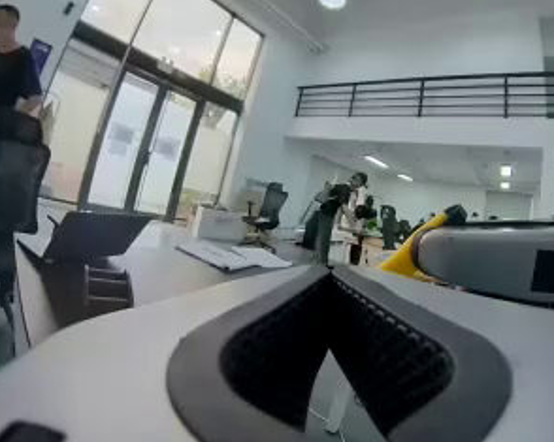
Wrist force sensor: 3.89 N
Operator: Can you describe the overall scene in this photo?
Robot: This is a bright, white-walled indoor workspace with tall windows, glass doors and an upper level with a dark railing. A laptop and some papers lie on a table, and a few people are in the room. Dark gripper fingers with a ribbed inner texture fill the foreground, and a grey and yellow object is at the right.
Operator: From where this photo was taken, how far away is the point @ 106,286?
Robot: 0.58 m
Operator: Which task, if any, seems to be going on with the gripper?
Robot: No clear task; the gripper looks idle.
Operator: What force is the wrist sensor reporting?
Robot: 3.89 N
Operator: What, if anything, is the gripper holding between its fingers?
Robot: The gripper doesn't appear to be holding anything.
